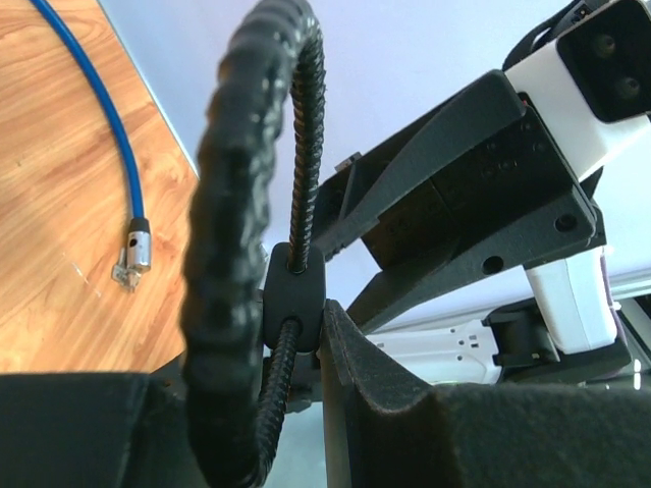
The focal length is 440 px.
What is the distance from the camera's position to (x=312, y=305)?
0.134 m

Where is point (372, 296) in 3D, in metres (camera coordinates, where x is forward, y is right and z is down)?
(0.203, 0.021, 0.024)

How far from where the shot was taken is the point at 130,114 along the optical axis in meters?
0.540

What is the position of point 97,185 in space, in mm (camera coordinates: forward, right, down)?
(446, -241, -61)

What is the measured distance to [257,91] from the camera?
5.5 centimetres

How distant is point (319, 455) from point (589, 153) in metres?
0.776

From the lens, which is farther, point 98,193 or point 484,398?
point 98,193

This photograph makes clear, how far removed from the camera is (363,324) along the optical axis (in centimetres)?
18.3

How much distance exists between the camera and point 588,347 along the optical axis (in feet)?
1.464

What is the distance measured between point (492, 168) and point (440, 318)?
0.653 m

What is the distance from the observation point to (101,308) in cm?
40.7

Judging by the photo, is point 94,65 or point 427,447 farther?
point 94,65

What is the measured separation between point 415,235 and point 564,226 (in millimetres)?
63

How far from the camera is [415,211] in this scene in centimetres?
21.2

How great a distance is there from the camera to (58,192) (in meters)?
0.396

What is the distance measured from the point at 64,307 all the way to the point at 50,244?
57 mm

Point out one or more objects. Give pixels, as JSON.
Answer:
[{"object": "blue cable", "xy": [109, 108]}, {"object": "cable lock", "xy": [294, 294]}]

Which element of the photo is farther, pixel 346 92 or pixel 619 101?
pixel 346 92
